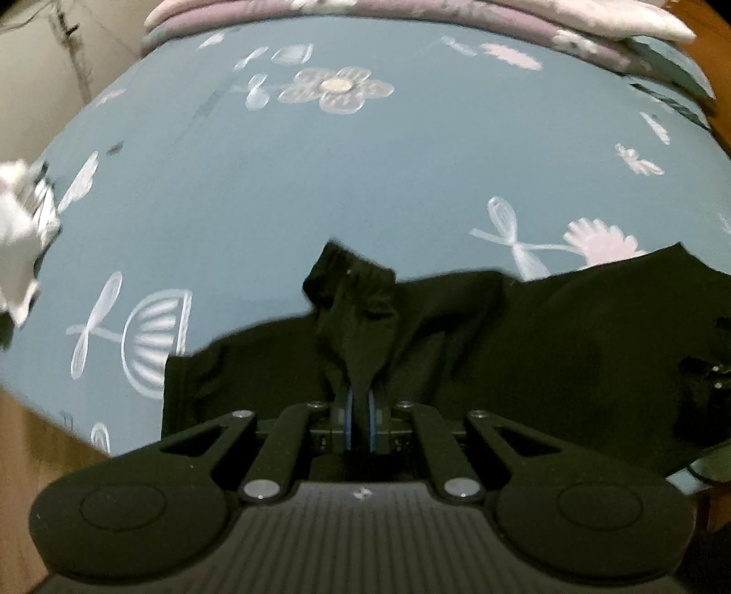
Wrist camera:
Could you tell me how far apart pixel (167, 384) and pixel (533, 257) really are? Use mm. Number only. -> 353
Could you tell me how far apart pixel (294, 496) and pixel (237, 214) really are? Use mm. Number only. -> 331
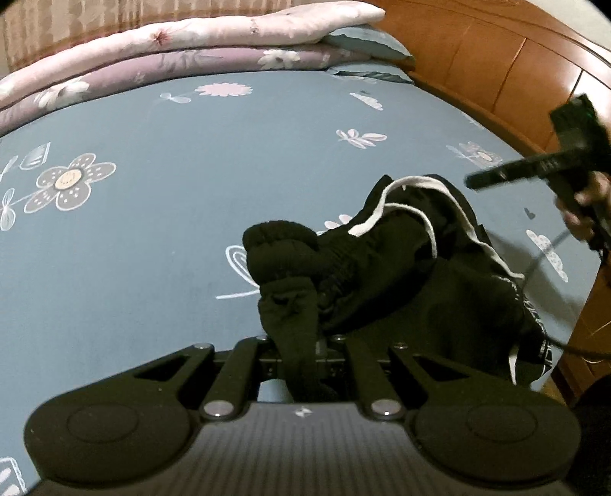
Could you tell me how far apart pixel (223, 118) and pixel (196, 93) really are? Use mm. Number only. -> 208
Could you tell me how far apart pixel (141, 307) and pixel (485, 76) really are? Use mm. Number only. -> 1259
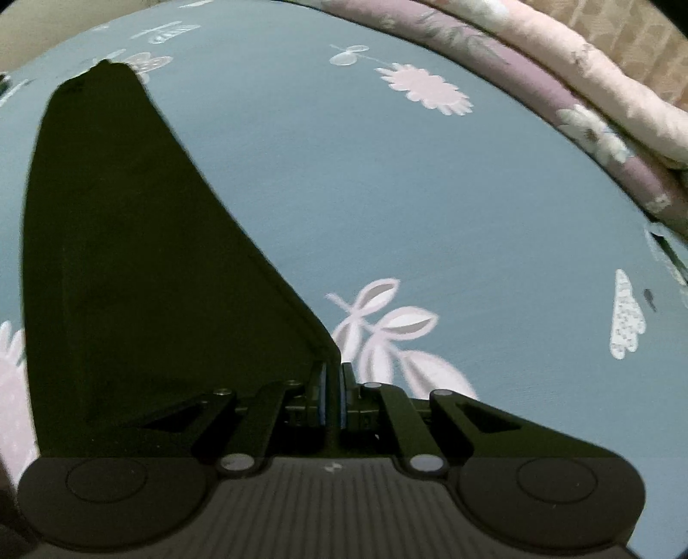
Could you tell me how far apart pixel (271, 112) and pixel (533, 204) really are? Use mm. Number only. -> 302
Could you tell me how far apart pixel (611, 293) and pixel (478, 213) really are? Use mm. Number only. -> 193
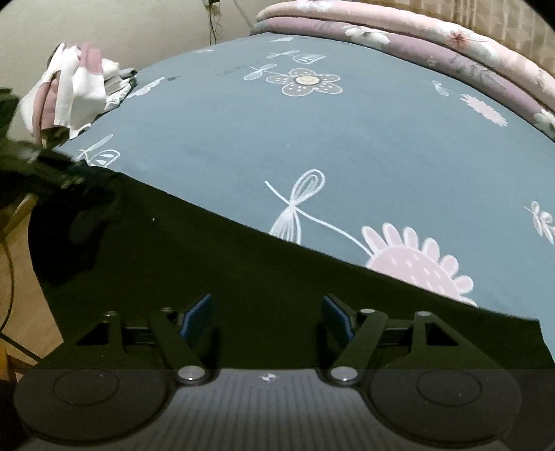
Could you tell me how far apart pixel (294, 411) and pixel (73, 142) really are? Use mm. Number only. -> 690
Could you tell me how far apart pixel (382, 98) and pixel (415, 124) really are? Use mm. Number only. -> 103
